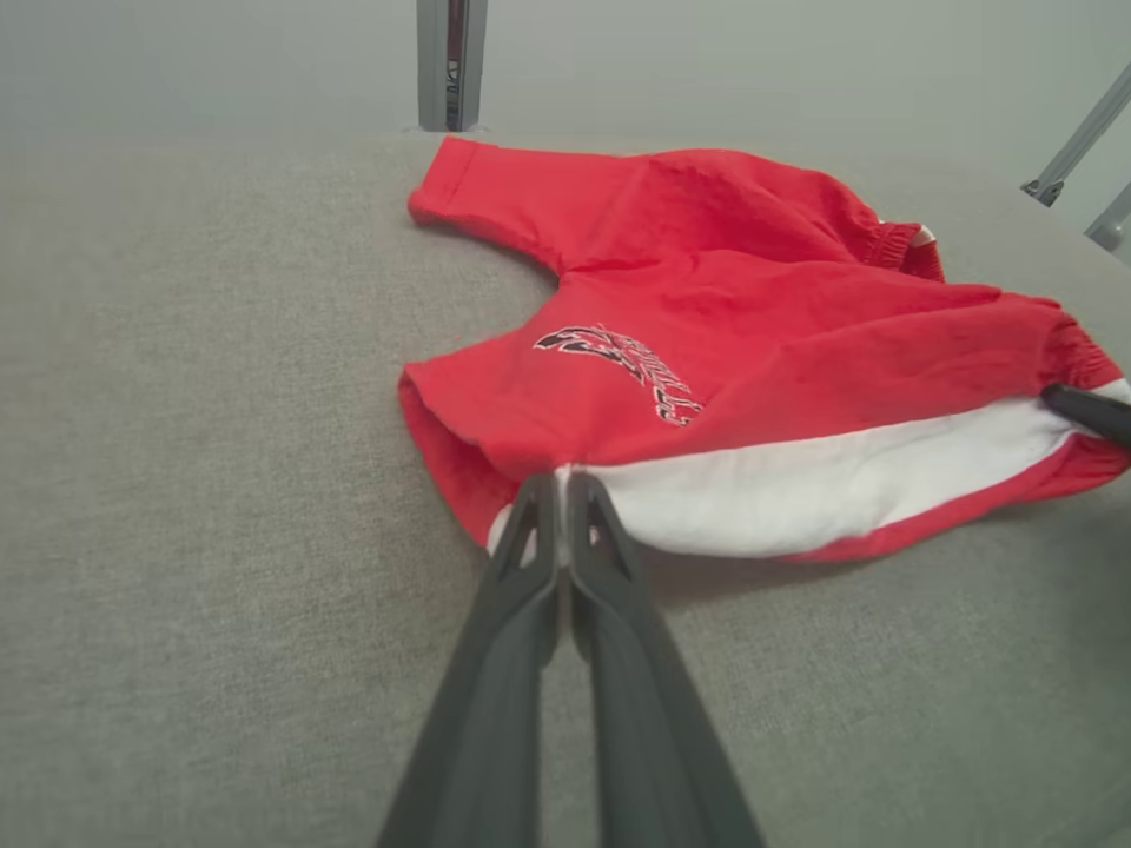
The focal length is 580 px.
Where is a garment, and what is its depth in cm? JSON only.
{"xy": [853, 360], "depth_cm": 21.8}
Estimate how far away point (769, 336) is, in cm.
26.4
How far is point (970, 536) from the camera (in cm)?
25.0
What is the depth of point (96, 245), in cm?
25.4
